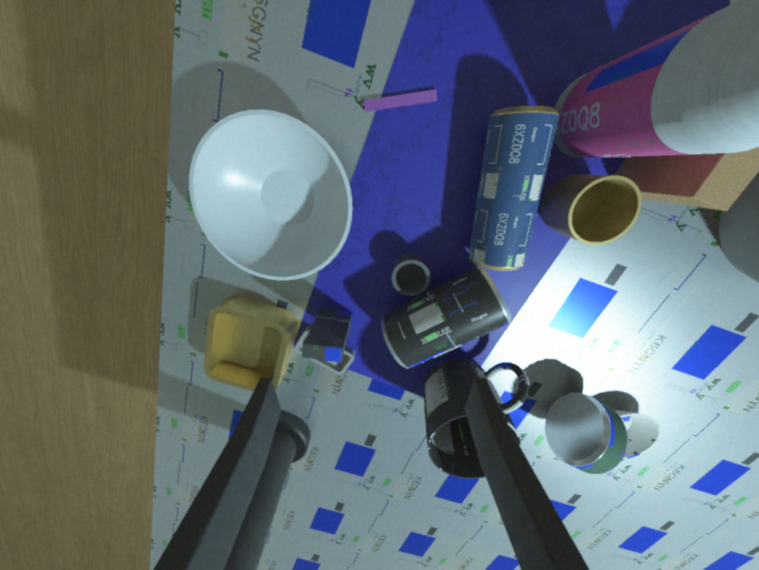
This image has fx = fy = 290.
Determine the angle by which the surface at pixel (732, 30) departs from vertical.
30 deg
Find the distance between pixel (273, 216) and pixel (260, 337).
15 centimeters
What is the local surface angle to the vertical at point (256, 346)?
90 deg
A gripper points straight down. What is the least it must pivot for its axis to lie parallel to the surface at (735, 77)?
30 deg
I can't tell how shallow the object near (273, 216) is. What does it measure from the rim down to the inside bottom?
4 centimeters
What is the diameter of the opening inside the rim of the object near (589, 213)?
5 centimeters
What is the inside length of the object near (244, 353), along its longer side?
9 centimeters
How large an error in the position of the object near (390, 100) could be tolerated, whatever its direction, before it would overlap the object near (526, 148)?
5 centimeters
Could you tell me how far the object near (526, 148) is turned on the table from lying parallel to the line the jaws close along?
89 deg
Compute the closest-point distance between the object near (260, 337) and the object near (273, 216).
6 centimeters
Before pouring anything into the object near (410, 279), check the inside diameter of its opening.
3 centimeters
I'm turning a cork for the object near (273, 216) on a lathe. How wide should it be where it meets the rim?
14 centimeters
